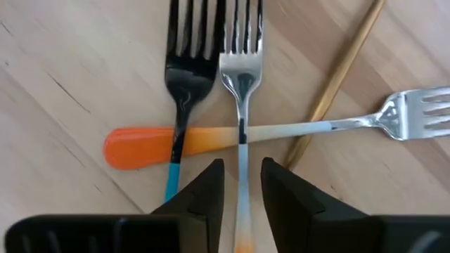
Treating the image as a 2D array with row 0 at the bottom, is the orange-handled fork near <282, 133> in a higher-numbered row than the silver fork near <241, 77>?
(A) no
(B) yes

A

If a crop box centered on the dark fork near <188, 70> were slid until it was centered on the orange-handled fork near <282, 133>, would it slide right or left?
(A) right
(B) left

A

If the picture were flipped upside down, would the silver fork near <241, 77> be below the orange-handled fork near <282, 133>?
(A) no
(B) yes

B

